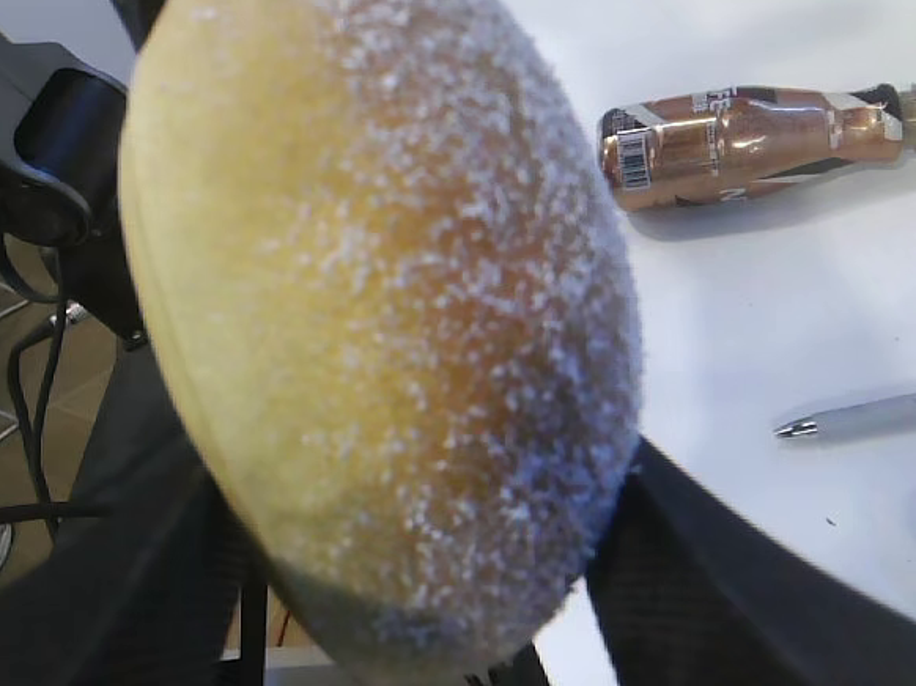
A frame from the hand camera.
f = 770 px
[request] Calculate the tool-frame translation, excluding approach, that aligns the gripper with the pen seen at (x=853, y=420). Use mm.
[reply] 186mm right, 112mm down
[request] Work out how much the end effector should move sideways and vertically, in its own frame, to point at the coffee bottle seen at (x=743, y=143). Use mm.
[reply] 170mm right, 24mm down
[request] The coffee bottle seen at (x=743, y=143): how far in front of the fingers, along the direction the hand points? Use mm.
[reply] Approximately 270mm
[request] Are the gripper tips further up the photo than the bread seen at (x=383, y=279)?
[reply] Nope
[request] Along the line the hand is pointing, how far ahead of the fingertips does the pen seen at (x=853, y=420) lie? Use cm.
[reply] Approximately 16.2cm
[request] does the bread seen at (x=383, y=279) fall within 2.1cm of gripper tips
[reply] Nope
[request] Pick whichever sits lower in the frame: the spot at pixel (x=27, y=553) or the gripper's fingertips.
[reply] The spot at pixel (x=27, y=553)
